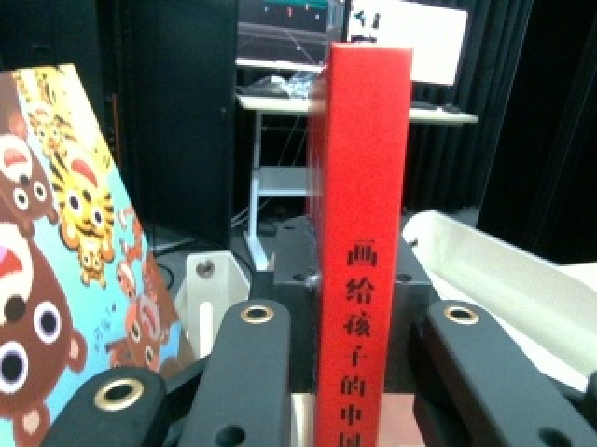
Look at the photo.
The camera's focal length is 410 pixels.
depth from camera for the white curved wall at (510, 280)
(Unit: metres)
0.232 m
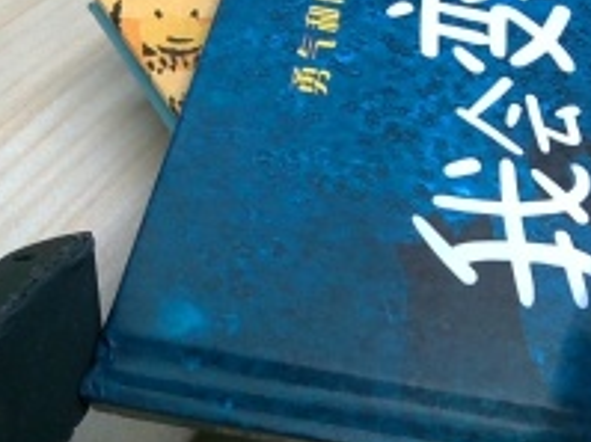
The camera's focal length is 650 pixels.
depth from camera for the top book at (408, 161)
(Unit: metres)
0.106 m
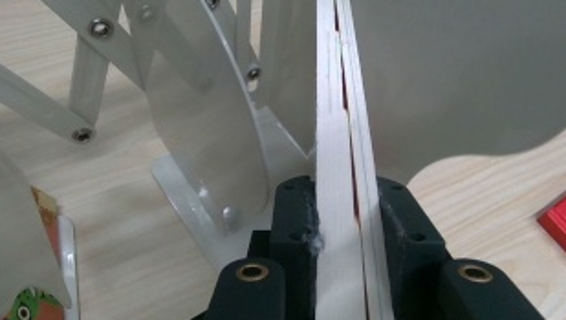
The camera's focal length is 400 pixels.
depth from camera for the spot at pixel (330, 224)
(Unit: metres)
0.087 m
